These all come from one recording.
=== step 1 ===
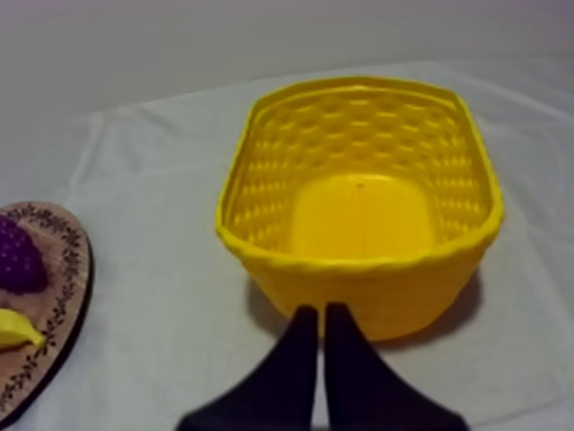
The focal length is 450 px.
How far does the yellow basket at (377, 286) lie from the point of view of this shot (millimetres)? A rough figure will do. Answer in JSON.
{"result_mm": 243}

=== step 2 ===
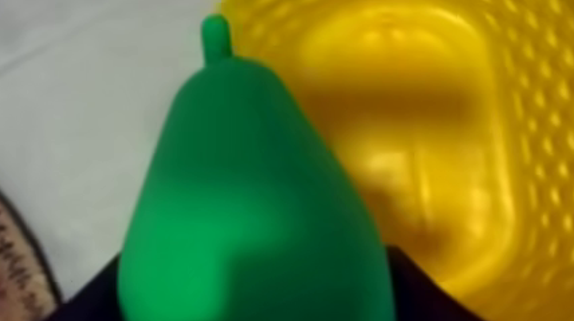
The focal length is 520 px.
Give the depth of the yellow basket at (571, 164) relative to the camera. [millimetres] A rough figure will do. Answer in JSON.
{"result_mm": 245}

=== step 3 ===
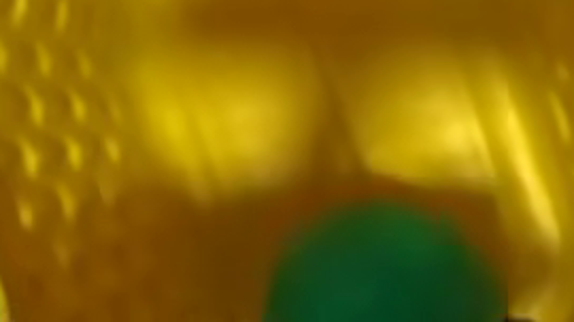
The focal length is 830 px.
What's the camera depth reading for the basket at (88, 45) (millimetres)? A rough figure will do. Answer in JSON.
{"result_mm": 262}

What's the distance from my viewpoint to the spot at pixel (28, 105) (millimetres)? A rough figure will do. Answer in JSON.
{"result_mm": 228}

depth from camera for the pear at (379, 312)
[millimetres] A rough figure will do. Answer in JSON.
{"result_mm": 218}

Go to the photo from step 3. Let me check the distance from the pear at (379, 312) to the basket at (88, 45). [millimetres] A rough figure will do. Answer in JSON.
{"result_mm": 126}

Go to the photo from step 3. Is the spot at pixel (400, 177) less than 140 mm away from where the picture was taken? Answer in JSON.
{"result": false}

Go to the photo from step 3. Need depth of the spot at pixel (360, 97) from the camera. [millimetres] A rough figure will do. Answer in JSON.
{"result_mm": 278}

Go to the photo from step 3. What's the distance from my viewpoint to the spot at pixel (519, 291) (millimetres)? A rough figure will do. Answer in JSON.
{"result_mm": 272}

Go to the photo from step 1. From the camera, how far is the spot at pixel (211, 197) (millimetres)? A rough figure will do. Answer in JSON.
{"result_mm": 450}

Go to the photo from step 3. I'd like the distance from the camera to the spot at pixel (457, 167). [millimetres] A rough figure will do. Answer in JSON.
{"result_mm": 275}

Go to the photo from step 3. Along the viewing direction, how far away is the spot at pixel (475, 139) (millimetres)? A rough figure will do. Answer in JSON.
{"result_mm": 274}

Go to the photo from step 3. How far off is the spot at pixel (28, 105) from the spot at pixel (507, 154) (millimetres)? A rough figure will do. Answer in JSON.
{"result_mm": 155}

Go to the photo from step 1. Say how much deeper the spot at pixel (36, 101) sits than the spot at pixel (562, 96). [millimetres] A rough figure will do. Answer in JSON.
{"result_mm": 82}

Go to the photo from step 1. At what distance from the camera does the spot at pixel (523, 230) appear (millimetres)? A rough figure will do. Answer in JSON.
{"result_mm": 364}

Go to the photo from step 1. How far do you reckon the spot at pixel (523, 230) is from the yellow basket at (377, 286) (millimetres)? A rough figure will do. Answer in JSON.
{"result_mm": 206}

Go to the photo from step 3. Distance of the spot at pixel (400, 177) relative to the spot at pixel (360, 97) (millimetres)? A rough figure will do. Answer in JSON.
{"result_mm": 30}

